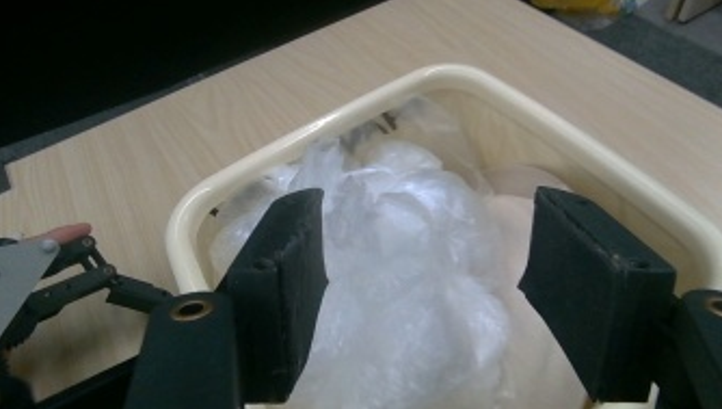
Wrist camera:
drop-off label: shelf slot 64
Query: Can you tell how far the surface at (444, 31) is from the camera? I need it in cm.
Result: 49.6 centimetres
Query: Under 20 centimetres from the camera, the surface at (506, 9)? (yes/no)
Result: no
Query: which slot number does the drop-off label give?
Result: The label gives slot 64.
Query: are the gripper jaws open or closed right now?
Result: The jaws are open, with a wide gap between them.
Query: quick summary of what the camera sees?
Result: A black two-jaw gripper is over a cream bin holding crumpled clear plastic on a light wood-look table, with another robot arm partly visible at the left.
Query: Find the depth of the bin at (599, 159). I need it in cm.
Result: 17.7 centimetres
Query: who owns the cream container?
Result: can't tell from the photo
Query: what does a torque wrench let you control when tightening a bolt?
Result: the torque applied to it
